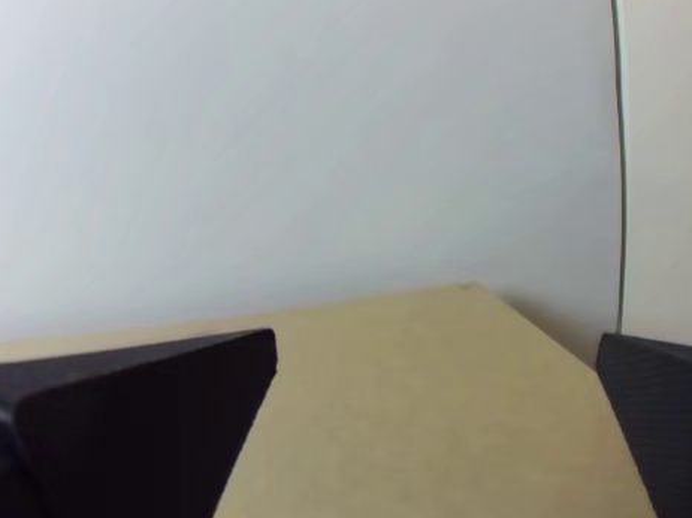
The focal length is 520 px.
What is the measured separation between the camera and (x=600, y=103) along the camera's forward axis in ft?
2.02

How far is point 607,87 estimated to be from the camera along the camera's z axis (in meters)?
0.61

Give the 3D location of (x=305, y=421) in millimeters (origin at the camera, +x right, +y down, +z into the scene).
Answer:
(-31, 116, 354)

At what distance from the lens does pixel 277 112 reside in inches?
21.89

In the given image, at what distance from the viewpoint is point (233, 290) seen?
1.965 ft

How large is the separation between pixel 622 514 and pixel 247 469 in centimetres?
22.2

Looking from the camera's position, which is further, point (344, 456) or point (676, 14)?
point (676, 14)

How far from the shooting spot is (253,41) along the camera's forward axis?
0.53 m

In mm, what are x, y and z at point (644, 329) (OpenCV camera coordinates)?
(479, 125, 731)

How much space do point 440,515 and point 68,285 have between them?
0.51 metres

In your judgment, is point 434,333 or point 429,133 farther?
point 429,133

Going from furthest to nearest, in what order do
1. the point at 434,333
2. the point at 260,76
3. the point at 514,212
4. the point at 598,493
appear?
the point at 514,212
the point at 260,76
the point at 434,333
the point at 598,493

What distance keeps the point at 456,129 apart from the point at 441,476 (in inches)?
17.07

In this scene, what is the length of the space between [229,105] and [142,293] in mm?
240

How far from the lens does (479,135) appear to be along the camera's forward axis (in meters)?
0.60

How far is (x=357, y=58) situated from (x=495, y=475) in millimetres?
460

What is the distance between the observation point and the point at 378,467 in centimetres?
29.5

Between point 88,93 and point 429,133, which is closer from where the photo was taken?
point 88,93

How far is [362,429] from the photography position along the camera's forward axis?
339 mm

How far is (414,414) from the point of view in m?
0.35

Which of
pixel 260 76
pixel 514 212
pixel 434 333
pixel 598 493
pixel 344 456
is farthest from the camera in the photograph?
pixel 514 212

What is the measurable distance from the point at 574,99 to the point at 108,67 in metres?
0.58

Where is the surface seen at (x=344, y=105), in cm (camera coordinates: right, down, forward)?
(-0.5, -17.4, 56.7)
